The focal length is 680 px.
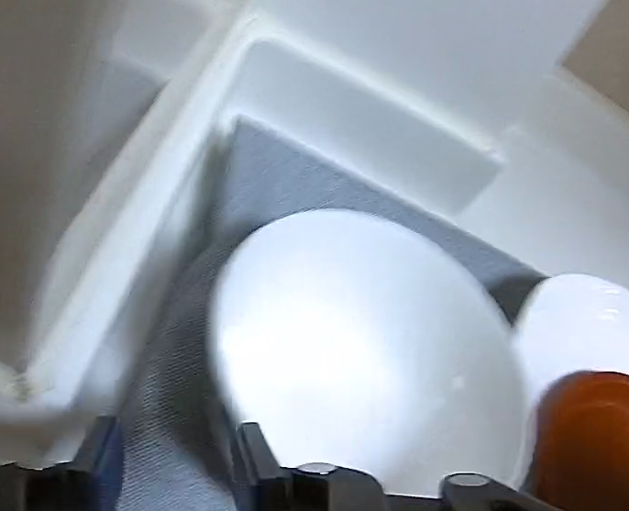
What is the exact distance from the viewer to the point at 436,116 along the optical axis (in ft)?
1.098

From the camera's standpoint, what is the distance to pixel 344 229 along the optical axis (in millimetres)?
236

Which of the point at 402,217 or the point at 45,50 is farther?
the point at 402,217

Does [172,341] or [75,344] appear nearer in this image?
[75,344]

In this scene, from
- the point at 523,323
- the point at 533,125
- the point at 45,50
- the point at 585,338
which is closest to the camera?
the point at 45,50

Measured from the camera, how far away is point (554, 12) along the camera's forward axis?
11.39 inches

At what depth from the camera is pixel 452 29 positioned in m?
0.304

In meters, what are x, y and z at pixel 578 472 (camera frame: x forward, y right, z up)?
(0.277, 0.119, -0.092)

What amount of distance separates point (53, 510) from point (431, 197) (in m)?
0.292

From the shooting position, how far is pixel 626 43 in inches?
16.88

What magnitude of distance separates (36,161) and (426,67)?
0.826 ft

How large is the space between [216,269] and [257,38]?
11.5 centimetres

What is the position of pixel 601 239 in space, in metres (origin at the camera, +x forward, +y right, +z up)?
(0.445, 0.199, 0.012)

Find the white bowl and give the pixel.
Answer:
(358, 349)

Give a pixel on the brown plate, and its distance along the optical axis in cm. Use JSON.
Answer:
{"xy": [620, 460], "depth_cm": 29.7}

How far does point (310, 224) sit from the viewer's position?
229 millimetres

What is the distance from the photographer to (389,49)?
318 mm

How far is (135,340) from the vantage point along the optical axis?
23.0 cm

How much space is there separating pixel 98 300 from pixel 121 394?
0.155ft
